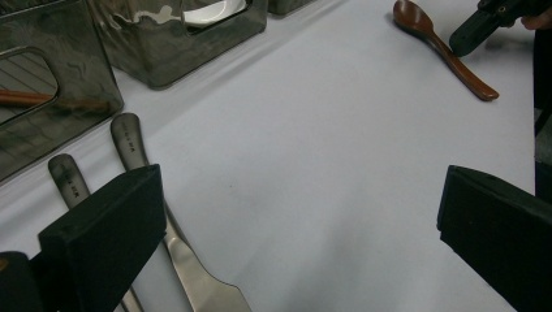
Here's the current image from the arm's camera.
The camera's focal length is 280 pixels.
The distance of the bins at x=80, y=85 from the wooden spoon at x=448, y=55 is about 32.7cm.
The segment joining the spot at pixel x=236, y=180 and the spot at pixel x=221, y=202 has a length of 1.7cm.
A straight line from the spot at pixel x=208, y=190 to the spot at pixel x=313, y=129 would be 8.9cm long.
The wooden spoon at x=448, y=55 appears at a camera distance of 29.2cm.
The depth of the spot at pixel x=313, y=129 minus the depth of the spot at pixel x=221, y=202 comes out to 4.7cm.
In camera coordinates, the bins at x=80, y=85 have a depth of 16.5cm.
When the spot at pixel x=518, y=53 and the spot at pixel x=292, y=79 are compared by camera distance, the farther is the spot at pixel x=518, y=53.
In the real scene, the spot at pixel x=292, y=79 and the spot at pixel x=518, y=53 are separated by 28.3cm, point to point.
